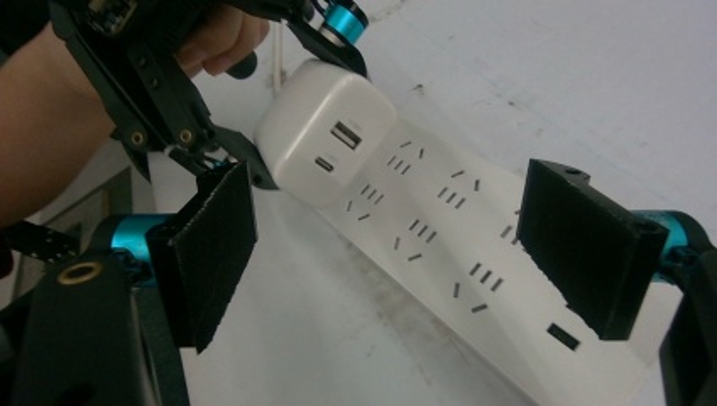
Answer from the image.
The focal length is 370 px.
How far away does the point at (171, 185) sit from the point where this was shot?
Options: 0.361 metres | 0.157 metres | 0.238 metres | 0.548 metres
0.361 metres
How far away does the point at (411, 119) sit from the point where this was shot?
Options: 0.286 metres | 0.438 metres
0.286 metres
How far away does the point at (364, 43) sit from the point where this was shot?
Options: 0.356 metres | 0.169 metres
0.356 metres
How far away does the point at (190, 268) sit from the point where this was shot?
Options: 0.075 metres | 0.039 metres
0.075 metres
How far away does the point at (694, 359) sit from the point where this was shot?
Options: 0.112 metres | 0.034 metres | 0.062 metres
0.062 metres
How far away does the point at (251, 378) sit from the point where this was shot?
Options: 0.160 metres | 0.232 metres
0.232 metres
Estimate, in the real 3D scene, the distance from the point at (190, 268) to the point at (694, 359).
Options: 0.093 metres | 0.049 metres
0.093 metres
